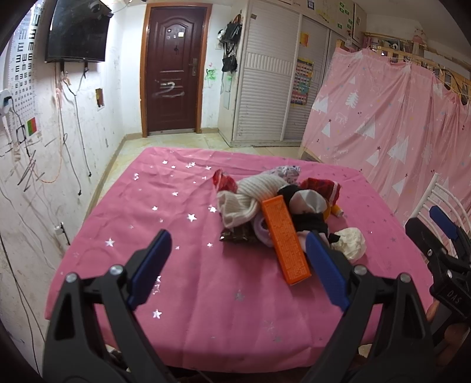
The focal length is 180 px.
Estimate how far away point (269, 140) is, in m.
2.491
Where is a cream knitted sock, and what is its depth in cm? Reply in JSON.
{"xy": [250, 197], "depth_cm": 20.9}
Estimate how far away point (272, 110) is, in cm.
222.2
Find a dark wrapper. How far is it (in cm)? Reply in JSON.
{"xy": [236, 235], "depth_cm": 20.4}
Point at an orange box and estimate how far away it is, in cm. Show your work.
Position in the image: (284, 239)
Edges: (273, 244), (298, 235)
Size in the image = √((298 − 273)² + (244 − 235)²) = 27 px
Actual size ≈ 2.6 cm
Depth = focal length × actual size / size in the image = 180 × 2.6 / 27 = 17.3 cm
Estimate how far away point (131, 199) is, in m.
0.251
